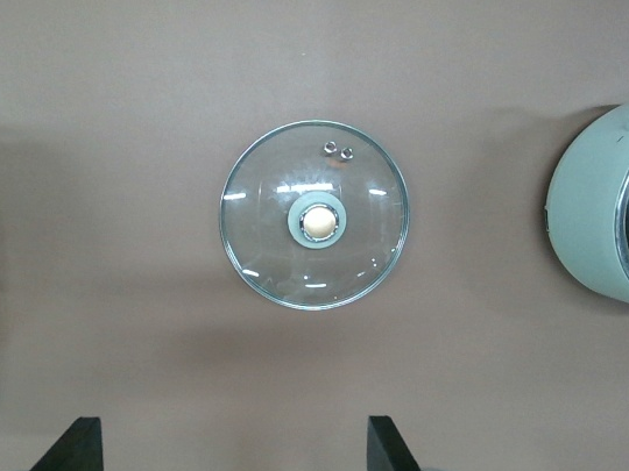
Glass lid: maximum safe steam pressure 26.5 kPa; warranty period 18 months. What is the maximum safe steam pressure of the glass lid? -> 26.5 kPa
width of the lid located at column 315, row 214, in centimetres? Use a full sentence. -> The breadth of the lid located at column 315, row 214 is about 23.7 centimeters.
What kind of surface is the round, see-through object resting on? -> A plain greyish-beige surface
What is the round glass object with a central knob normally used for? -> Covering a pot or pan
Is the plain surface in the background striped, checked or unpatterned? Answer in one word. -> Unpatterned
